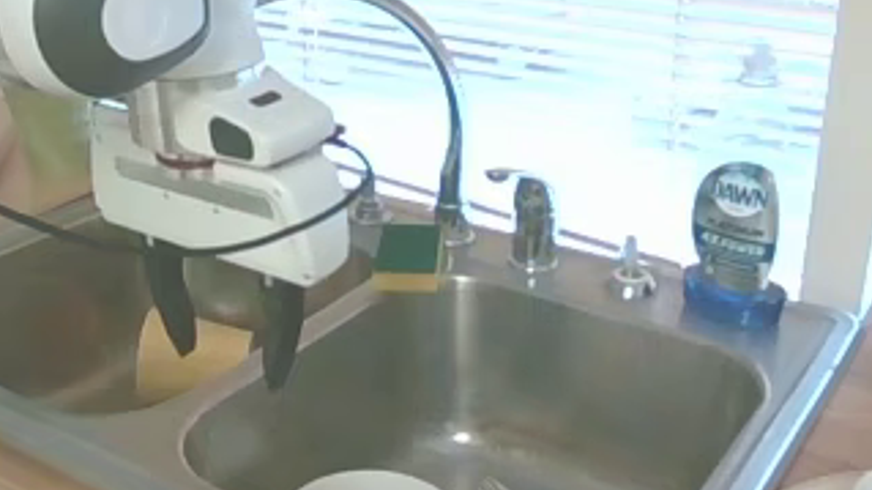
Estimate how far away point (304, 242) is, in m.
0.628
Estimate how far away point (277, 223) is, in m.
0.639
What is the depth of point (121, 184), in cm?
71.9
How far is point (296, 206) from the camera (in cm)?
62.0
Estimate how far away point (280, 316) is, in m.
0.690
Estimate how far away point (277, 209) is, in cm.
62.9
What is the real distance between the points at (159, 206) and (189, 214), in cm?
2.9
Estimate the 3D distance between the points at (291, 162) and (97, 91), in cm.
12.2
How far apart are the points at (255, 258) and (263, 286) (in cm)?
2.4
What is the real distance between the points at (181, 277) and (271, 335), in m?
0.096
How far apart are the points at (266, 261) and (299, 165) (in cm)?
6.6
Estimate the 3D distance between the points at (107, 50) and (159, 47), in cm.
3.2
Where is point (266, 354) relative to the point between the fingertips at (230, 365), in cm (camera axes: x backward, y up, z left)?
4.7, 1.2, -3.1
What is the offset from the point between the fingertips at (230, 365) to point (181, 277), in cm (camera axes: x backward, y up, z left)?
0.4, 6.1, 3.4
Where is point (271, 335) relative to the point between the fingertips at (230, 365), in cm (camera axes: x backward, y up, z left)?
5.8, 2.5, -3.6
